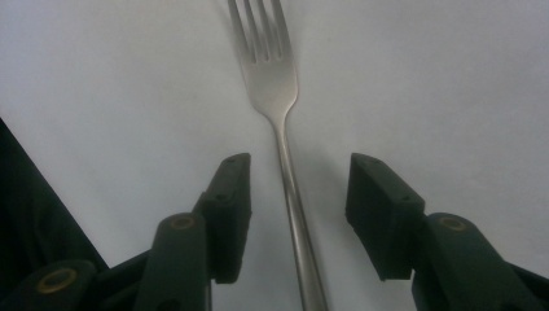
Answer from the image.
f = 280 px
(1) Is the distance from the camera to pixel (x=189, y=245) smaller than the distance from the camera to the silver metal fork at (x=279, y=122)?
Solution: Yes
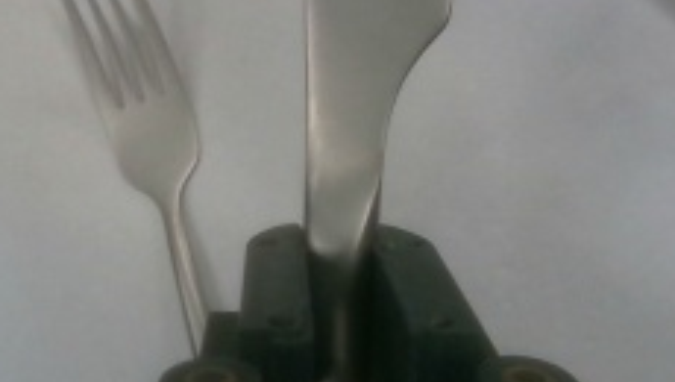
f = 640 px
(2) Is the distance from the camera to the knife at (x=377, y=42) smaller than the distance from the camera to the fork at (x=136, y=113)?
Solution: Yes
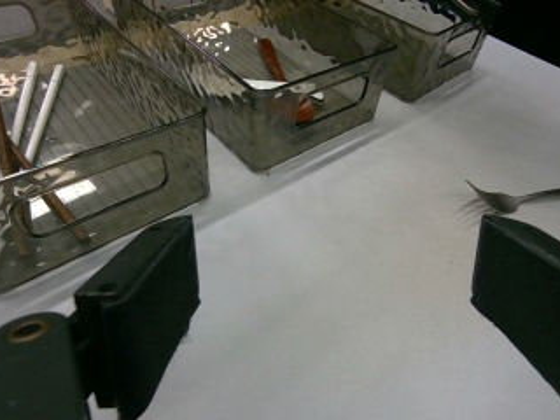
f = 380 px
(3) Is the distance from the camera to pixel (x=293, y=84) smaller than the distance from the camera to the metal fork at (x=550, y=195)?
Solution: Yes
